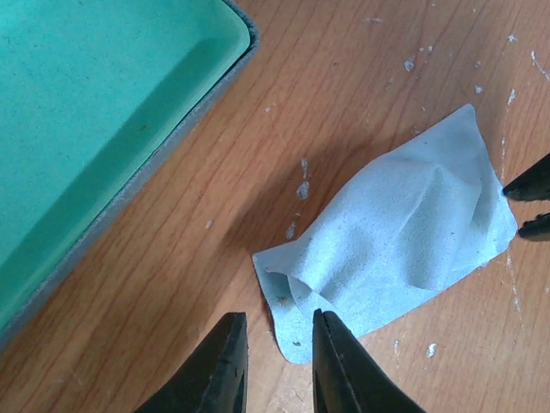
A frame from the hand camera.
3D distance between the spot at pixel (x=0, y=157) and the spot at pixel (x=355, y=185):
10.3 centimetres
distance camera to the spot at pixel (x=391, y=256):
14.2 centimetres
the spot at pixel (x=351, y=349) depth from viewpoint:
7.2 centimetres
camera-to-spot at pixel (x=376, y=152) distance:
15.2 centimetres
